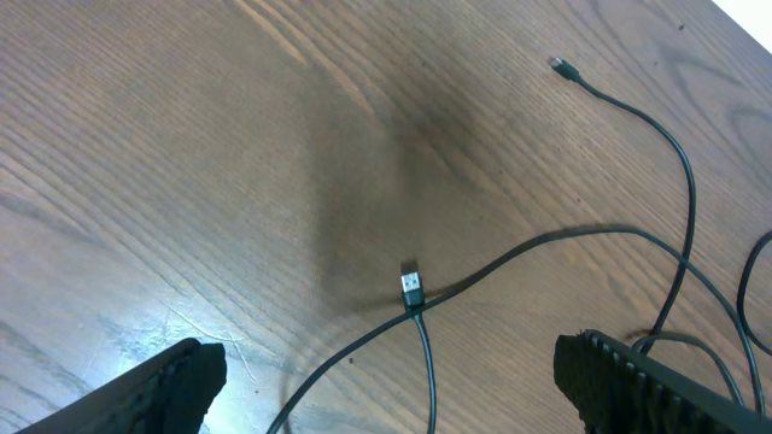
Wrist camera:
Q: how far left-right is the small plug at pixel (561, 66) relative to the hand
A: My estimate is 0.155 meters to the right.
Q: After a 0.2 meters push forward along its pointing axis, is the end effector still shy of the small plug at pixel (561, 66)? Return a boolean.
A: True
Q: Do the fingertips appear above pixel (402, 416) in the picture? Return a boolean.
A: True.
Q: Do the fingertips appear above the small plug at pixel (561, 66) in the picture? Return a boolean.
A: False.
